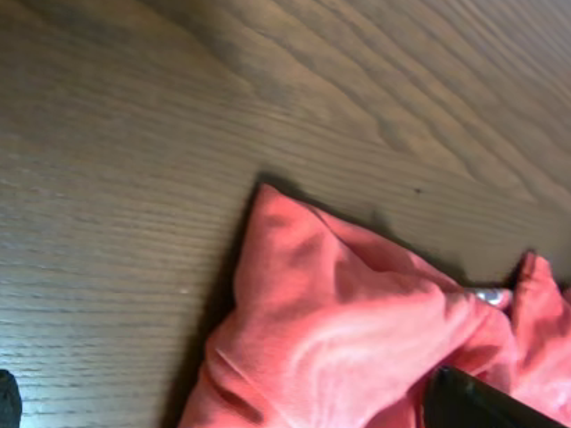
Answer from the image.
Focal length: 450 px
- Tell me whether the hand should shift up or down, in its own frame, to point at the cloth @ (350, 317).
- Down
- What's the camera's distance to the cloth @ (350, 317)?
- 19.3 centimeters
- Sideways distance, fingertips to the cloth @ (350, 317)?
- Right by 5.5 centimeters
